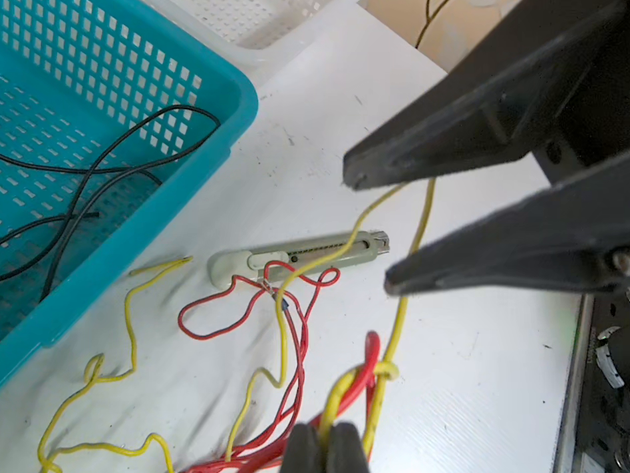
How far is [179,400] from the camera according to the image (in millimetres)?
300

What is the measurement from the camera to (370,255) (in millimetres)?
395

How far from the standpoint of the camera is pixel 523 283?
12.2 centimetres

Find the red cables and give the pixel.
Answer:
(301, 372)

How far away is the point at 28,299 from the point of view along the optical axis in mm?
294

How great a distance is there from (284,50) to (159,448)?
10.72 inches

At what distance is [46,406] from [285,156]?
0.854ft

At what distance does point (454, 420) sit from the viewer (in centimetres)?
35.8

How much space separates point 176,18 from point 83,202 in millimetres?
145

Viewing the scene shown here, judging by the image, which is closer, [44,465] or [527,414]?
[44,465]

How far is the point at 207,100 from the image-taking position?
1.053ft

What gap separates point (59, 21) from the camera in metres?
0.332

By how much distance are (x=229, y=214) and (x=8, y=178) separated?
6.31 inches

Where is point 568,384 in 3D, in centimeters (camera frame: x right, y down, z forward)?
(23.2, 12.4, 41.5)

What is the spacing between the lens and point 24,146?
342mm

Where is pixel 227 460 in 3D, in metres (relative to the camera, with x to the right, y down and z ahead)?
(-0.054, 0.128, 0.290)

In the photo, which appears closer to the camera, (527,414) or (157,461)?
(157,461)

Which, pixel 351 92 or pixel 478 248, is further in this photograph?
pixel 351 92
